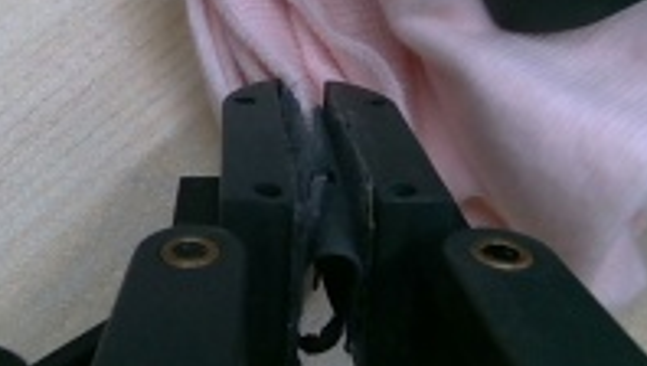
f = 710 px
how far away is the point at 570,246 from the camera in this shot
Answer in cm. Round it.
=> 9 cm
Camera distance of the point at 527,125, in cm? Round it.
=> 9 cm
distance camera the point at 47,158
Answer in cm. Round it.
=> 11 cm
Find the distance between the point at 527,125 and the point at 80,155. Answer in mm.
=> 67 mm
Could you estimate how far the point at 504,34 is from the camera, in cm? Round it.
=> 9 cm
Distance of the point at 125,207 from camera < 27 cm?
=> Yes
